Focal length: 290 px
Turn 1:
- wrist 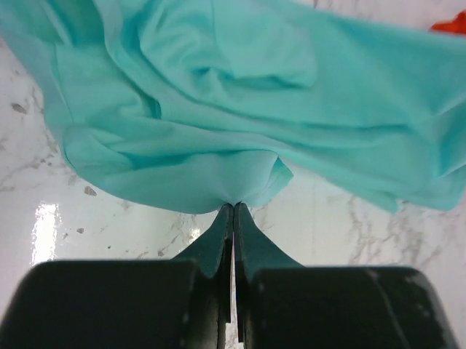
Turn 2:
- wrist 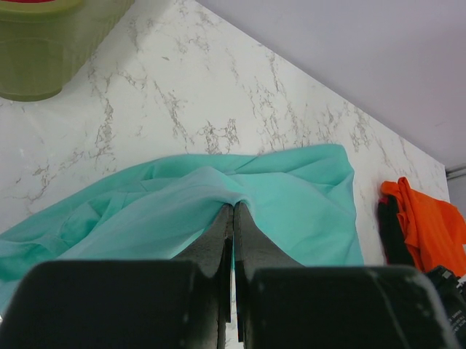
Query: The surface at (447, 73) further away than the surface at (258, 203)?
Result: yes
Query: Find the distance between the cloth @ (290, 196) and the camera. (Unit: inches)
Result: 18 in
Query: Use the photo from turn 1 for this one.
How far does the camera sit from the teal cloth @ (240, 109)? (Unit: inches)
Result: 12 in
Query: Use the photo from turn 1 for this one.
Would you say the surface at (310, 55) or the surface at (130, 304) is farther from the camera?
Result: the surface at (310, 55)
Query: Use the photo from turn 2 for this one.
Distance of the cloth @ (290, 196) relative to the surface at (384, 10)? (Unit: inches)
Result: 15 in
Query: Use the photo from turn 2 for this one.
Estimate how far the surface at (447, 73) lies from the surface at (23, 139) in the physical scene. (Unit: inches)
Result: 30 in
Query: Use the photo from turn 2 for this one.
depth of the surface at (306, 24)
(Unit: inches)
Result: 22 in
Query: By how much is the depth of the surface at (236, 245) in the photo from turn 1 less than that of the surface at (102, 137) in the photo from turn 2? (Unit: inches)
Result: 11 in
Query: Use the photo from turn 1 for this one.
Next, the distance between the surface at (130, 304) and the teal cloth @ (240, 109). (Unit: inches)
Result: 11 in
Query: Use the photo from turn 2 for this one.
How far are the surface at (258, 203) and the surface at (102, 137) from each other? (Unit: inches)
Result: 9 in
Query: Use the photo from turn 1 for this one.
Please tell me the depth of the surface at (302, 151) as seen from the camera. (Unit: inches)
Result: 12 in
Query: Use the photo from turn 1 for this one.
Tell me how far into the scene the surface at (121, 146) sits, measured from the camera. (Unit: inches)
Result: 9 in
